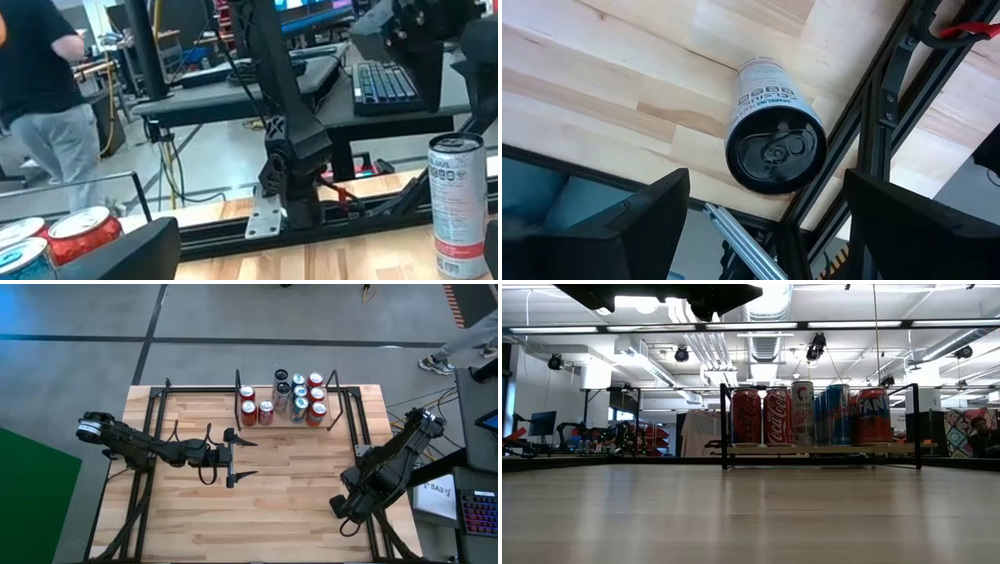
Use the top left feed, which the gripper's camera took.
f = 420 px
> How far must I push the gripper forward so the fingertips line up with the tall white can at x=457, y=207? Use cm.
roughly 29.4 cm
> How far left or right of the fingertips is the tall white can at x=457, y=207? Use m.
right: 0.155 m
